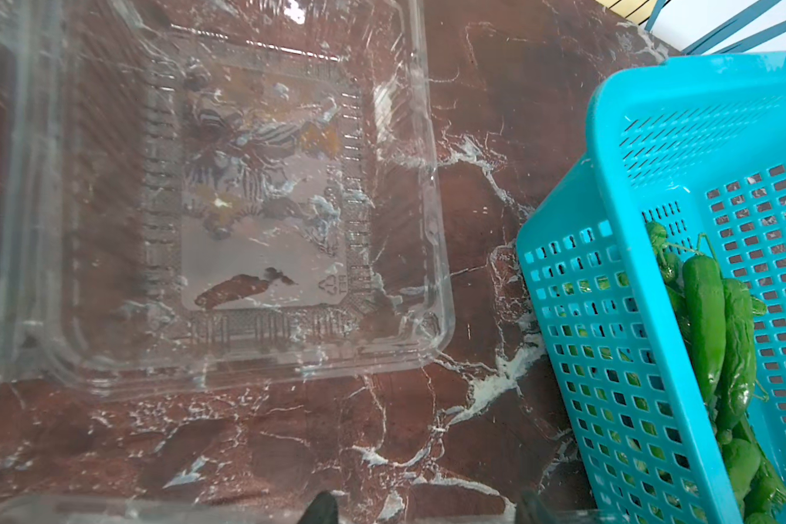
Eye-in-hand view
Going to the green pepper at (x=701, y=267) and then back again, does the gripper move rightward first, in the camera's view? yes
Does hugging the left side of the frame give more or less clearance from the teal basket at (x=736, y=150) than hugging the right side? more
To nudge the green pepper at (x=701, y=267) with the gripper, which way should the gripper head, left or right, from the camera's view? right
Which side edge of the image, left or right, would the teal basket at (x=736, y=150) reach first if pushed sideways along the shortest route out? right
